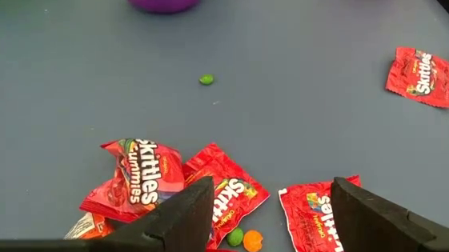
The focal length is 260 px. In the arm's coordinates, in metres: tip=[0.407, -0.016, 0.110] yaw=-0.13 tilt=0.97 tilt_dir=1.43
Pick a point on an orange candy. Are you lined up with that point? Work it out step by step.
Orange candy: pixel (253, 238)
Spot straight below the gripper: (262, 247)
Error right in the picture ~ -0.007 m
Error up in the picture ~ 0.006 m
Picture right, in the arm's axes = (cos(yaw), sin(yaw)) = (cos(-0.13), sin(-0.13)) = (0.992, -0.130)
Picture up, in the arm's axes = (-sin(yaw), cos(yaw)) = (0.130, 0.992)
Move = error right * picture right + error up * picture up = -0.007 * (0.992, -0.130) + 0.006 * (0.130, 0.992) = (-0.006, 0.007) m
Target = tip + move = (0.407, -0.016) + (-0.006, 0.007) = (0.401, -0.009) m
Distance to move = sqrt((-0.006)**2 + 0.007**2) = 0.009 m
Lined up (within 0.02 m)? 0.009 < 0.02, so yes
